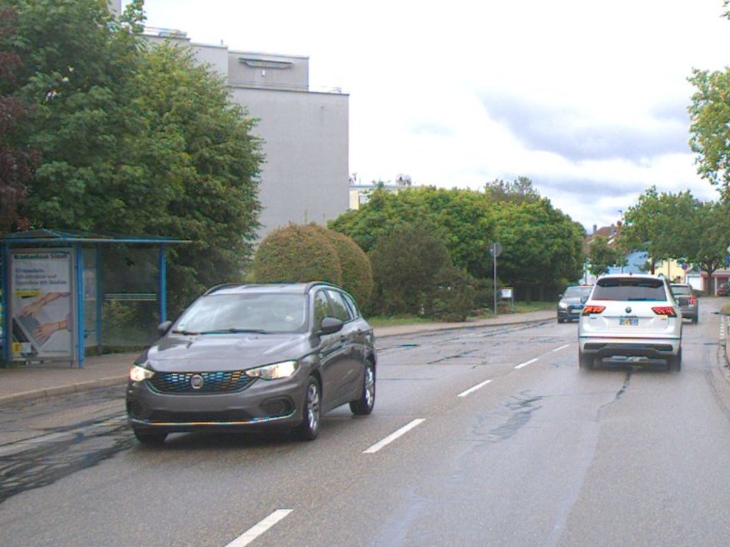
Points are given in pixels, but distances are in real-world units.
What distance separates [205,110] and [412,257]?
17579mm

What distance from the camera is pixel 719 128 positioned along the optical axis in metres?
70.9

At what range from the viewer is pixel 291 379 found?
519 inches

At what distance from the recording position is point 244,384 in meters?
13.1

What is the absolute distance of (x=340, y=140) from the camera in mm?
71666

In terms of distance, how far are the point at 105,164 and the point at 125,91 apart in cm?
165

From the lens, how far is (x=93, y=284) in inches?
1152

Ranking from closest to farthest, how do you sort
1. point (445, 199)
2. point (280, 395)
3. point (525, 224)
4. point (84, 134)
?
point (280, 395) → point (84, 134) → point (445, 199) → point (525, 224)

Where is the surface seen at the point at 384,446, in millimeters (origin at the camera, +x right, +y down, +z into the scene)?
(191, 1534, 12458)

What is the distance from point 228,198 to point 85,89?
6767 millimetres

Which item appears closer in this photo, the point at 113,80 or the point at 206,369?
the point at 206,369

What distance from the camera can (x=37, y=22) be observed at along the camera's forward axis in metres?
26.4

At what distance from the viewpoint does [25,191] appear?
26029 mm

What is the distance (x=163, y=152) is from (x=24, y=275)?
406cm

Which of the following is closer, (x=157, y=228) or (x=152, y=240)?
(x=152, y=240)

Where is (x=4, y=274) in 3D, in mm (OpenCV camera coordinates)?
(-6693, 28, 26014)

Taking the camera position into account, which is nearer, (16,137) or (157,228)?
(16,137)

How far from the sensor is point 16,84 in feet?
83.4

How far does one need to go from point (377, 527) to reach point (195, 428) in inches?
198

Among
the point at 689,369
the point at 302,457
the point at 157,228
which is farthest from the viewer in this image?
the point at 157,228

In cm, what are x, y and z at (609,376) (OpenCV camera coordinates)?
(403, 162, 2169)

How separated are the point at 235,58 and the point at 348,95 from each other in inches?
243

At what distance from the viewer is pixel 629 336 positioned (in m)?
22.0
